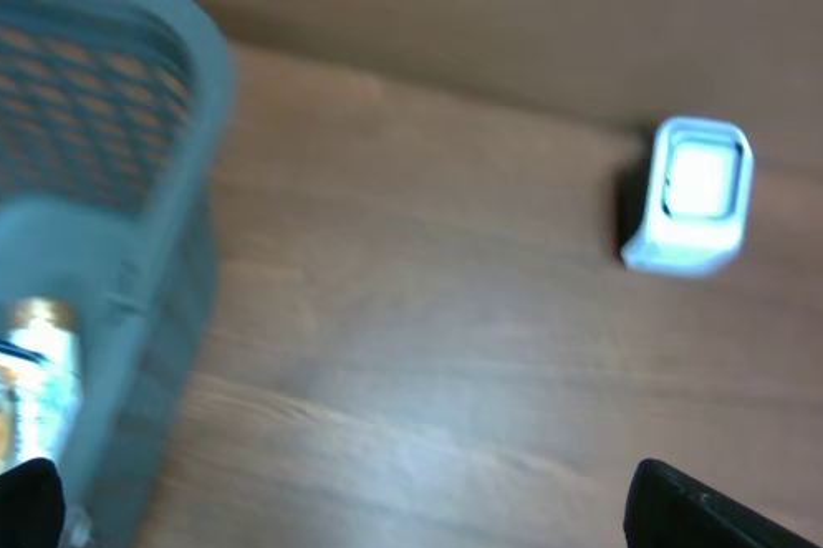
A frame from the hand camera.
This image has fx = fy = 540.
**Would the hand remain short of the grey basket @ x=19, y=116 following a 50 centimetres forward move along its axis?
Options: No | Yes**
No

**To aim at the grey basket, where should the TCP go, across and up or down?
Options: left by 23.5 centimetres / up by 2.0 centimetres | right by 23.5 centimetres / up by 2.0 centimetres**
left by 23.5 centimetres / up by 2.0 centimetres

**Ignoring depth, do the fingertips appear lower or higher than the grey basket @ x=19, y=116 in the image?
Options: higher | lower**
lower

